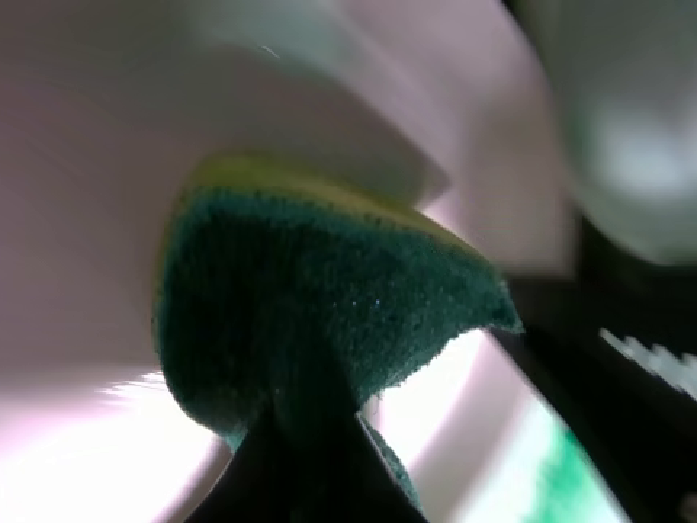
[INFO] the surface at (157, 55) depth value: 7.6 centimeters.
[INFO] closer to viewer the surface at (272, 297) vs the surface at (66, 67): The surface at (66, 67).
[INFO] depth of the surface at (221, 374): 10.9 centimeters.
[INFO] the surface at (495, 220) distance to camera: 13.3 centimeters.
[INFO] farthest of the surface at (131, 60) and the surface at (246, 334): The surface at (246, 334).
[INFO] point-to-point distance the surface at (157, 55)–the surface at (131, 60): 0.4 centimeters.
